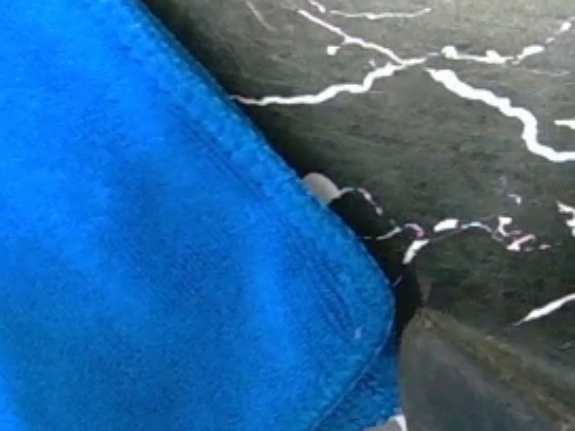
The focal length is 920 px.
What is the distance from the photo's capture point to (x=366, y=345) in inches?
5.87

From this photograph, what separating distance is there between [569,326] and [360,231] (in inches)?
1.44

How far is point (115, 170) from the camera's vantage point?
0.158 m

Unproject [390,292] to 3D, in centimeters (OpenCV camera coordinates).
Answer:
(1.6, 1.2, 14.9)

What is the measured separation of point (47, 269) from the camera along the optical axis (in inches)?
6.70

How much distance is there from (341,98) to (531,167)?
0.032 m

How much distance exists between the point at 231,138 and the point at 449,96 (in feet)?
0.116

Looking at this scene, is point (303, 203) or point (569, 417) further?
point (303, 203)

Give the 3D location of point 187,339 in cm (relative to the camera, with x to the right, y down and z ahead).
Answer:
(-1.8, 2.2, 16.4)

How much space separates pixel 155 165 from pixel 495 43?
0.058 metres

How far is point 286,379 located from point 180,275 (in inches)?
1.00

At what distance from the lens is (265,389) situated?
6.27 inches

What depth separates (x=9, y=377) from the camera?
18.1cm

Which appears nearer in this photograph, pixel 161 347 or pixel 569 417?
pixel 569 417

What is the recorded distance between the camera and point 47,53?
155 mm

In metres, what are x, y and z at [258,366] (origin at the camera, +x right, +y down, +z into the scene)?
(-0.005, 0.026, 0.159)

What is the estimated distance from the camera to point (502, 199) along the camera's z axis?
15.4 cm

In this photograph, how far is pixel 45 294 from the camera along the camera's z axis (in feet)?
0.566

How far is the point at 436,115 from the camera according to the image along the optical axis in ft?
0.501

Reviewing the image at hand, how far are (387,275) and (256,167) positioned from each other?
0.033 metres
